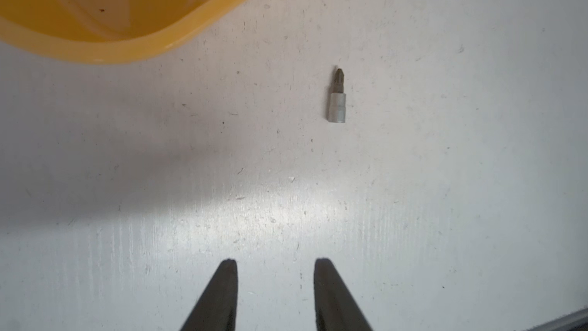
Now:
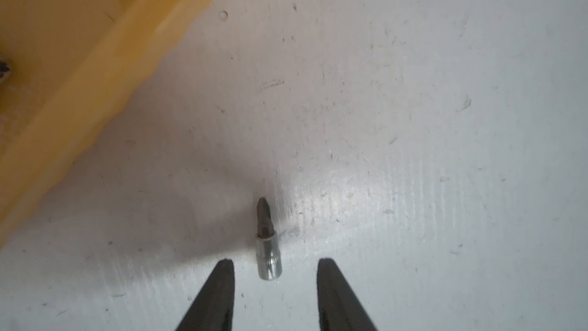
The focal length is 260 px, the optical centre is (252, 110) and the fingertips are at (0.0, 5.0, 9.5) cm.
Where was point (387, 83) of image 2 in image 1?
[419, 20]
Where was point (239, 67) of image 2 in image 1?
out of view
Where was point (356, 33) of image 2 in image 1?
out of view
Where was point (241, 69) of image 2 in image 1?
out of view
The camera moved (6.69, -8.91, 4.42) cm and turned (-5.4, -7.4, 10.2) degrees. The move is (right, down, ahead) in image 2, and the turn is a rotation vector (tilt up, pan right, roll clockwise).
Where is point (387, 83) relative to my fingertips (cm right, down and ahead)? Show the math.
Same point in image 1: (419, 20)
Lens distortion: small
Without the rotation = (419, 20) rotated by (5.4, 7.4, -10.2) degrees = (456, -55)
Parallax in y = -55 - 83 = -138 px
Pixels from centre = -55 - 110 = -165 px
Depth = (focal length * move down - pixels from centre * move ahead) / parallax = (260 * (-8.91) - (-165) * 4.42) / (-138) = (-2316.6 - (-729.3)) / (-138) = -1587.3 / (-138) = 11.5 cm
Right of the camera = (x - centre x) * depth / focal length = (387 - 252) * 11.5 / 260 = 6.0 cm
Down from the camera = (y - centre y) * depth / focal length = (83 - 110) * 11.5 / 260 = -1.2 cm
From the fingertips = (right, down, depth) - fingertips = (6.0, -1.2, 11.5) - (0.0, 5.0, 9.5) = (6.0, -6.2, 2.0) cm
Between the fingers? no
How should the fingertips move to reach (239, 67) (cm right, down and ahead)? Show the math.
Same point in image 1: out of view, so can't triangulate
Depth ~ 11.0 cm
Right of the camera = (x - centre x) * depth / focal length = (239 - 252) * 11.0 / 260 = -0.6 cm
Down from the camera = (y - centre y) * depth / focal length = (67 - 110) * 11.0 / 260 = -1.8 cm
From the fingertips = (right, down, depth) - fingertips = (-0.6, -1.8, 11.0) - (0.0, 5.0, 9.5) = (-0.6, -6.8, 1.5) cm
Between the fingers? no
